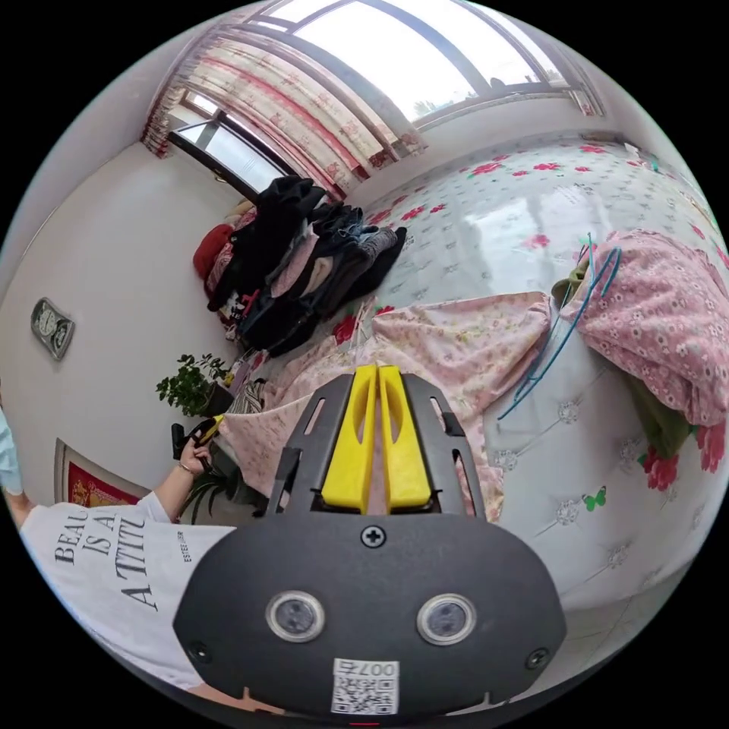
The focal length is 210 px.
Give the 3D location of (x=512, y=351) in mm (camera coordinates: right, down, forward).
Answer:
(244, -33, 301)

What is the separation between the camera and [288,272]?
2.163 feet

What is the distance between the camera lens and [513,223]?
0.446 meters

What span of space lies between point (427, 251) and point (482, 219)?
0.231 m

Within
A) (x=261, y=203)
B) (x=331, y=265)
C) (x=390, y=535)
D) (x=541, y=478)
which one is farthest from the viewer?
(x=331, y=265)

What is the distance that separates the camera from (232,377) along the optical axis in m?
1.280

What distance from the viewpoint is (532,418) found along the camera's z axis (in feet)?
0.810

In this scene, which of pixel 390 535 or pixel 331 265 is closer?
pixel 390 535

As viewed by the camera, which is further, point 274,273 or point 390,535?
point 274,273

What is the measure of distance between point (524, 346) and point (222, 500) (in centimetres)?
195.8

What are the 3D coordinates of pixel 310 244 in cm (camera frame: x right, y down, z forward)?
(-16.4, -38.3, 57.0)

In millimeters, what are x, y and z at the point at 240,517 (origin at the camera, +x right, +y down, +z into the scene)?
(-1030, 1214, 1341)

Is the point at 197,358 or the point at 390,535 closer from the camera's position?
the point at 390,535

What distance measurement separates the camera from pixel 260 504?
4.369 feet

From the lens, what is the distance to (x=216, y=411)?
0.988 m

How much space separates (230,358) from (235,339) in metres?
0.161

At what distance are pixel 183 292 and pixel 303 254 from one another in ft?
4.529

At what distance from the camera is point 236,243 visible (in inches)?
22.65

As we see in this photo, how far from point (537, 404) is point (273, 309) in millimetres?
881

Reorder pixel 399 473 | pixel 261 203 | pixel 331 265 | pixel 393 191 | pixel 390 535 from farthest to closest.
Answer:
1. pixel 393 191
2. pixel 331 265
3. pixel 261 203
4. pixel 399 473
5. pixel 390 535

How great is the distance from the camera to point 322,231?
56.3 cm

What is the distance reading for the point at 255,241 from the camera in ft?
1.825

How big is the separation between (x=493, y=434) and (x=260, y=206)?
0.792 metres
